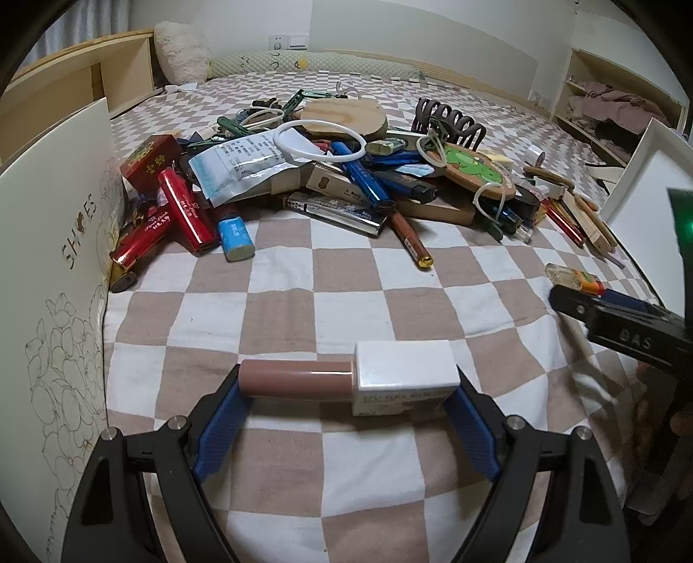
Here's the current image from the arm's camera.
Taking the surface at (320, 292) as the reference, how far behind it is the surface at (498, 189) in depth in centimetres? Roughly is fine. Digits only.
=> 4
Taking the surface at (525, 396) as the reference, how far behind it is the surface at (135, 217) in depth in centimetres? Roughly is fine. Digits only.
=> 5
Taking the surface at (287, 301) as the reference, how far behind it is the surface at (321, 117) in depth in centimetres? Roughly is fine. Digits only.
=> 9
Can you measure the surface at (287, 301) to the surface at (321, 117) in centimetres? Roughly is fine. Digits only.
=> 21
